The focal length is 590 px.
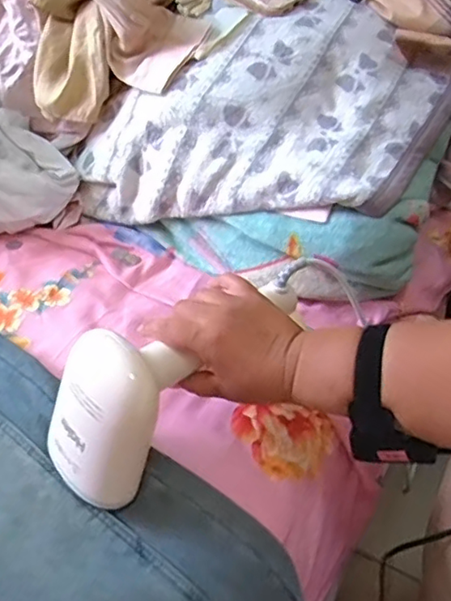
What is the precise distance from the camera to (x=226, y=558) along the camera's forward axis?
502 mm

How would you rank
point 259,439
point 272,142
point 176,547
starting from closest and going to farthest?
point 176,547 → point 259,439 → point 272,142

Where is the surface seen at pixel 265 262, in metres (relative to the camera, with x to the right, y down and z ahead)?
(0.046, -0.047, 0.673)

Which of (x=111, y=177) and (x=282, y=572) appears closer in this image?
(x=282, y=572)

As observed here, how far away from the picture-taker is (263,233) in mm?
663

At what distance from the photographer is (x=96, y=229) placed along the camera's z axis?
0.749 m

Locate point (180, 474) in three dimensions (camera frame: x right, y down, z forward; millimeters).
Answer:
(-36, 142, 533)

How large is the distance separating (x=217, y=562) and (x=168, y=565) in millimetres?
38

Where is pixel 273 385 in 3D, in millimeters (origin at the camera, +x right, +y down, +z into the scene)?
(39, 65, 491)

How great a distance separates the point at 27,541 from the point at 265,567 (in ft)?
0.606

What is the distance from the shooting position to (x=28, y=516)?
492 millimetres

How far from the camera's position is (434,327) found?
1.446 ft

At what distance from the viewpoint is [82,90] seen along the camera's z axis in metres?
0.736

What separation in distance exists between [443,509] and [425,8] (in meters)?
0.589

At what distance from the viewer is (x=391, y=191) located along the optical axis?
630 mm

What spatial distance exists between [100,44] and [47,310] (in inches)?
13.58

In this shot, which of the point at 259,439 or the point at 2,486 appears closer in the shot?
the point at 2,486

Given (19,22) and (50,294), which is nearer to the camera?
(50,294)

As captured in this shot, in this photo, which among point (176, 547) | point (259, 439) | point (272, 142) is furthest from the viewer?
point (272, 142)

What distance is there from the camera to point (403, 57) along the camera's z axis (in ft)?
2.394

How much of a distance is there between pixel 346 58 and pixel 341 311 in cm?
32.1

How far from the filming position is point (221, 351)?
1.583ft

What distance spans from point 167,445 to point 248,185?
0.284 m
